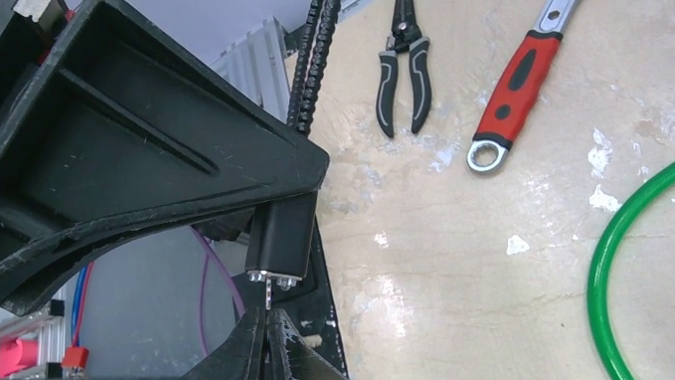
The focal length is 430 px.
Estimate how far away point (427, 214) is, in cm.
41.5
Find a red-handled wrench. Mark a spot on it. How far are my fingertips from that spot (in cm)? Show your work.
Where the fingertips would meet: at (267, 321), depth ≈ 14.8 cm
Red-handled wrench: at (512, 101), depth ≈ 37.6 cm
Forward = object depth - fingertip depth = 37.6 - 14.8 = 22.8 cm
Right of the fingertips ≈ 21.2 cm
Down from the fingertips ≈ -15.1 cm
Distance = √(forward² + right² + down²) = √(22.8² + 21.2² + (-15.1)²) = 34.6 cm
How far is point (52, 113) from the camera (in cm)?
11.3
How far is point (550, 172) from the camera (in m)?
0.36
